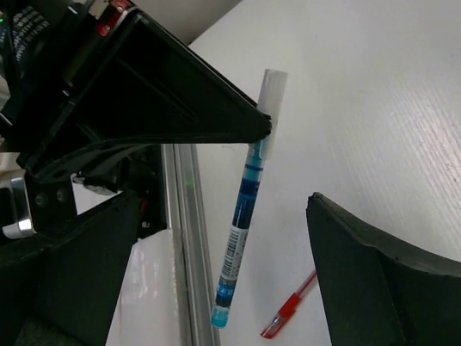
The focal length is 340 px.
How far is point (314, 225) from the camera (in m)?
0.13
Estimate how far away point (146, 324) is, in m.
0.50
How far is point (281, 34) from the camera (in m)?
0.51
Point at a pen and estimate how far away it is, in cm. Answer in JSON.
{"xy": [272, 93], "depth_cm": 16.1}
